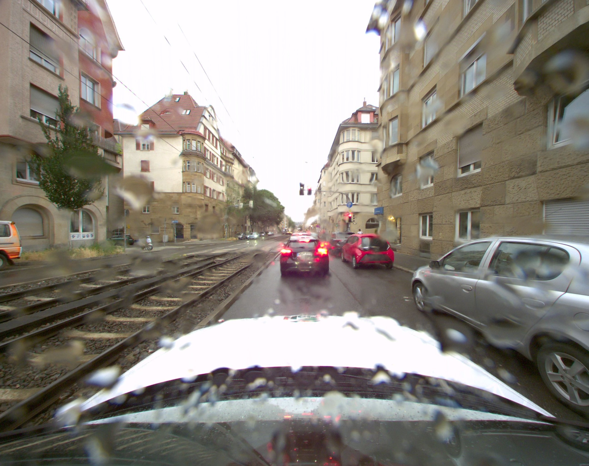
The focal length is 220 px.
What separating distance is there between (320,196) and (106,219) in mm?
48639

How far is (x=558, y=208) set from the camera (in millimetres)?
5894

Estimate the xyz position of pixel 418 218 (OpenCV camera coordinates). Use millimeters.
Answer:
(6890, -733, 12653)

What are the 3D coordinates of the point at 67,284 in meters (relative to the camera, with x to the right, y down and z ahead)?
(-6.88, 1.56, 6.57)

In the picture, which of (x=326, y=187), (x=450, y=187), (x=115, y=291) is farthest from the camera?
(x=326, y=187)

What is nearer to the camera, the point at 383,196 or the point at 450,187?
the point at 450,187

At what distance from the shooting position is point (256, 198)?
57.5m

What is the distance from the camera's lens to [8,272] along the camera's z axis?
8511mm

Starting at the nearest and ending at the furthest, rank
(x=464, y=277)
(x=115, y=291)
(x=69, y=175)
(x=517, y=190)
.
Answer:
1. (x=464, y=277)
2. (x=115, y=291)
3. (x=517, y=190)
4. (x=69, y=175)

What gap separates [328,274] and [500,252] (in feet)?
17.9

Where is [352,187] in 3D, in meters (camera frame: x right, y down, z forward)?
(8.22, -6.66, 33.70)

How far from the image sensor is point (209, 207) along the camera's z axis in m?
39.4

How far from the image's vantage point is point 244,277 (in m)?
7.54

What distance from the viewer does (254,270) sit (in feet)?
28.6

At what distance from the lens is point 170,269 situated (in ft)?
30.1

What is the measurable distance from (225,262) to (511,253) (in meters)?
10.9

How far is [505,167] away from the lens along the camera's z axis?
7263 mm

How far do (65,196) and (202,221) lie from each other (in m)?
25.1

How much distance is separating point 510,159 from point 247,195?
176 feet

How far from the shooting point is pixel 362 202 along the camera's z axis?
1351 inches

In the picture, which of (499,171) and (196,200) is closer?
(499,171)

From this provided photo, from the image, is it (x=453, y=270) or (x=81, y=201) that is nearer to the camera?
(x=453, y=270)

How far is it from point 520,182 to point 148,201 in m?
41.2
